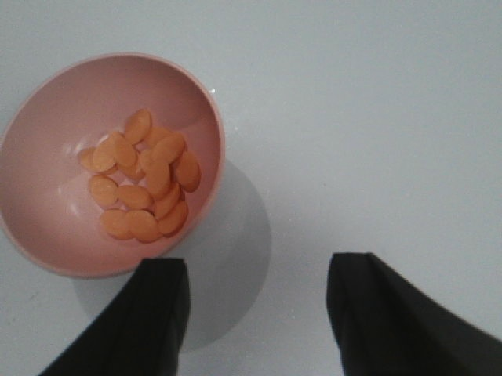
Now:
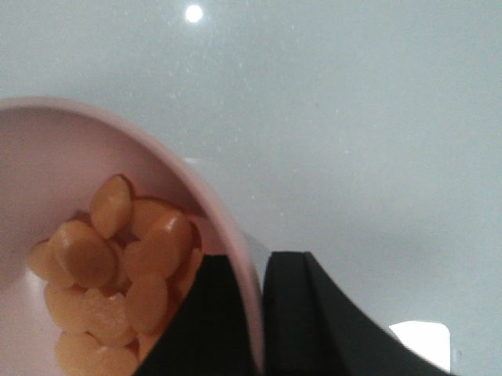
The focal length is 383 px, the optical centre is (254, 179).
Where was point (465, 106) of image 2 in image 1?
[339, 67]
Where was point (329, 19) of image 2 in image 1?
[269, 23]
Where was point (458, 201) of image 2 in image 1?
[334, 113]
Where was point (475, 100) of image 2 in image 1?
[345, 64]
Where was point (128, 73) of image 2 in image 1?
[151, 45]
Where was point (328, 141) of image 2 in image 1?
[265, 83]
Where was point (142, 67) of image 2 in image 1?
[160, 42]
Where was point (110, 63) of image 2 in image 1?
[141, 40]
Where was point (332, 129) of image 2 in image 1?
[268, 77]
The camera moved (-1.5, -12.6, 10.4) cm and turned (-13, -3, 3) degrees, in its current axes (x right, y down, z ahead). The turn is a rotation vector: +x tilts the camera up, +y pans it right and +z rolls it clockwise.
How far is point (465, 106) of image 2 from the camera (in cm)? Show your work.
Match in image 1: (339, 67)
Lens distortion: small
With the camera's turn undone = (339, 67) rotated by (13, 3, -3) degrees = (361, -44)
Disparity in y = -44 - 106 = -150 px
Pixels from centre = -44 - 179 = -223 px
Depth = (focal length · move down - pixels from centre · move ahead) / disparity = (383 · (-12.6) - (-223) · 10.4) / (-150) = (-4825.8 - (-2319.2)) / (-150) = -2506.6 / (-150) = 16.7 cm
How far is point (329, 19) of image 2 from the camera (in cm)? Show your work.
Match in image 1: (269, 23)
Lens distortion: small
With the camera's turn undone = (269, 23) rotated by (13, 3, -3) degrees = (281, -93)
Disparity in y = -93 - 19 = -112 px
Pixels from centre = -93 - 179 = -272 px
Depth = (focal length · move down - pixels from centre · move ahead) / disparity = (383 · (-12.6) - (-272) · 10.4) / (-112) = (-4825.8 - (-2828.8)) / (-112) = -1997 / (-112) = 17.8 cm
